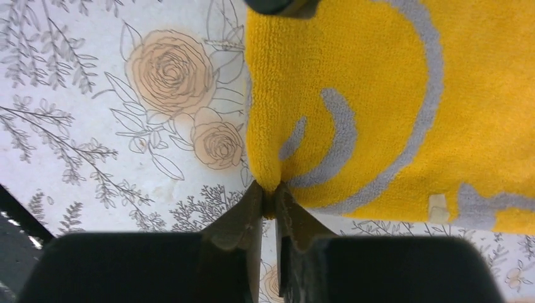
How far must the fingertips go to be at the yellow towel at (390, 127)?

2.7 inches.

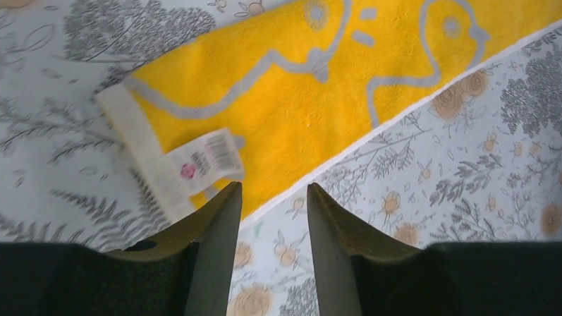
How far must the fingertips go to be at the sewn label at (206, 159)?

2.8 inches.

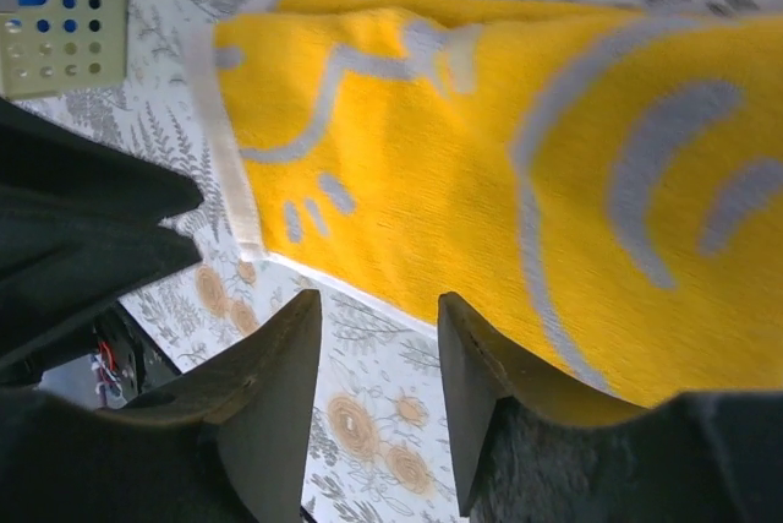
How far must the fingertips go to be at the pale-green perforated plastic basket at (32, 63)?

12.1 inches.

